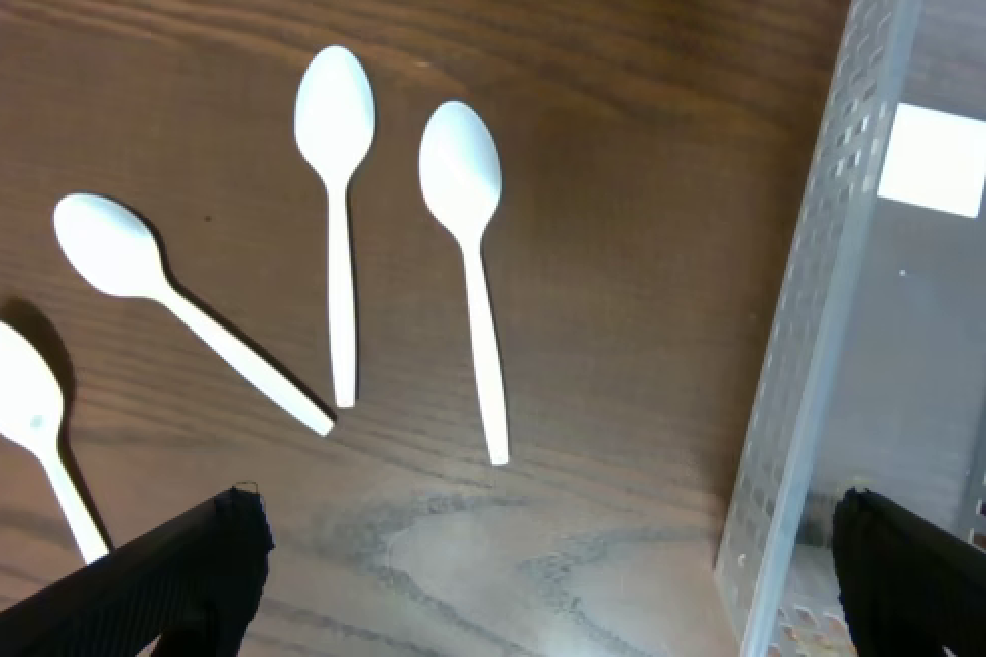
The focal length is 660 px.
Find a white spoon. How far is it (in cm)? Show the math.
Position in the image: (333, 95)
Edge pixels: (334, 47), (334, 385)
Size in pixels = 385 − 47 = 338 px
True size ≈ 15.8 cm
Depth = focal length × true size / size in pixels = 660 × 15.8 / 338 = 30.9 cm
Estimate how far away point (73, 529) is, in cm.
30.0
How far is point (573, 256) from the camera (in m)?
0.304
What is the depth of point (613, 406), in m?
0.302
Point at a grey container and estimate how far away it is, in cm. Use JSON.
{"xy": [970, 383], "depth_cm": 29.9}
